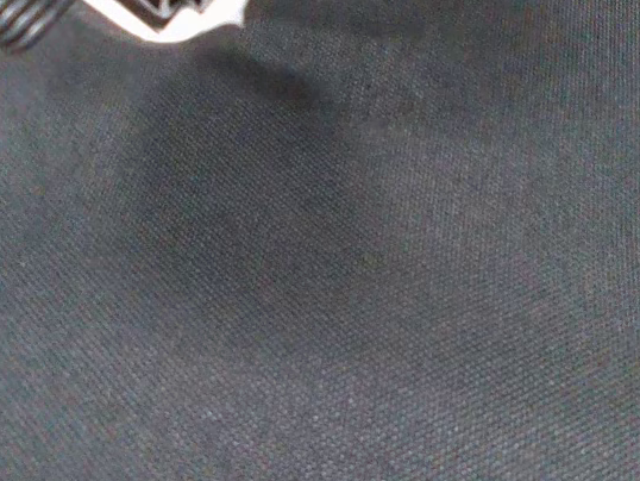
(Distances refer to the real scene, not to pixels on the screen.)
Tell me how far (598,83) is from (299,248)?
0.202 feet

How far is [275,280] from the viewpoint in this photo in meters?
0.112

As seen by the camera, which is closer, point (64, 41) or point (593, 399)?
point (593, 399)

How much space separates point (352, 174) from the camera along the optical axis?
0.395ft

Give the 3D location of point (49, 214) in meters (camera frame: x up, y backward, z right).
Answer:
(0.004, -0.116, -0.043)

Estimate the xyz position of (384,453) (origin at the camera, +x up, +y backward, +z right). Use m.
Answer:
(-0.029, -0.101, 0.009)

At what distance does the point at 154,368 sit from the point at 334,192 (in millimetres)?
40

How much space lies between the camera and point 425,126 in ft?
0.409

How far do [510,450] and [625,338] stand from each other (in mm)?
25

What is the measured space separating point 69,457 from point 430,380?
0.051m

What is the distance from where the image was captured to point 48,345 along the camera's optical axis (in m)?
0.107

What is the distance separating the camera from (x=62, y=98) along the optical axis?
0.126 m

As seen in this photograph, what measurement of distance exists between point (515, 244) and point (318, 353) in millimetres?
36

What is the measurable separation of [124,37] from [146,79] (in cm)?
1.0

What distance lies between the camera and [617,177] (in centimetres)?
12.1

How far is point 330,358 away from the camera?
10.7cm

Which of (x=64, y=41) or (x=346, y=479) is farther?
(x=64, y=41)

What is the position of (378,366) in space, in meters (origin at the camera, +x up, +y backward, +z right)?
(-0.018, -0.106, 0.009)

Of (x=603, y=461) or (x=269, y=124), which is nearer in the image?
(x=603, y=461)

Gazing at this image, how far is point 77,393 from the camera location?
0.104m

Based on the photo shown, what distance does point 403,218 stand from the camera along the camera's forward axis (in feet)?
0.384
